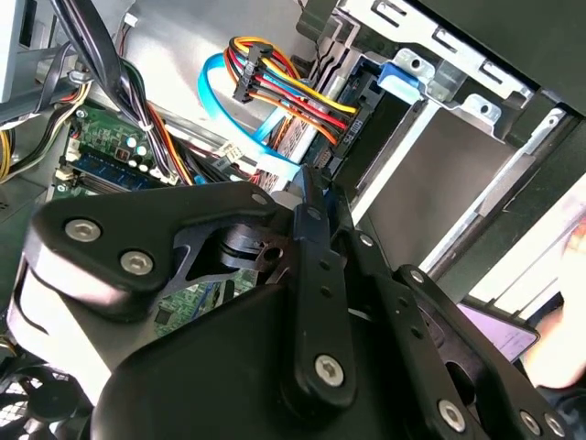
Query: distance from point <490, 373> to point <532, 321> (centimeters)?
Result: Looks like 42.4 centimetres.
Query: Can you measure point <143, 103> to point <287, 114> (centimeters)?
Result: 9.0 centimetres
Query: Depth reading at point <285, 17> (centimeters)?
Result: Roughly 27.0 centimetres.
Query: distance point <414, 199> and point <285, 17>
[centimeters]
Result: Estimated: 16.5 centimetres.
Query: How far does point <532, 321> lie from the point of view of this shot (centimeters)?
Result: About 42.8 centimetres.
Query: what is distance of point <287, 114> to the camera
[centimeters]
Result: Estimated at 21.8 centimetres.
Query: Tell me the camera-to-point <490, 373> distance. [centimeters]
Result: 8.8 centimetres.
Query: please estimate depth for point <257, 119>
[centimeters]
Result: I'd say 30.3 centimetres.
